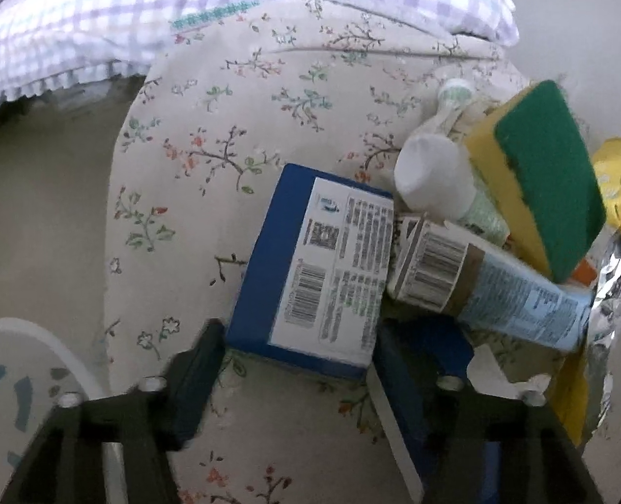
what is distance of the blue box seen at column 312, row 259 to the camera -> 111 mm
I'm trying to figure out if the yellow-green sponge seen at column 543, row 175 or the checked pillow seen at column 194, row 9 is closer to the camera. Which? -> the yellow-green sponge
Does the floral quilt seen at column 224, row 122 or the printed tube seen at column 499, row 288 sit farther from the camera? -> the floral quilt
What's the distance from my viewpoint to the white bottle seen at column 435, row 175? -> 105 mm
Which one is deeper in the image, the point at column 531, row 142 or the point at column 489, row 183? -> the point at column 489, row 183
The point at column 339, row 441 vs the point at column 245, row 24: is the first one farther from the camera? Answer yes or no. -> no
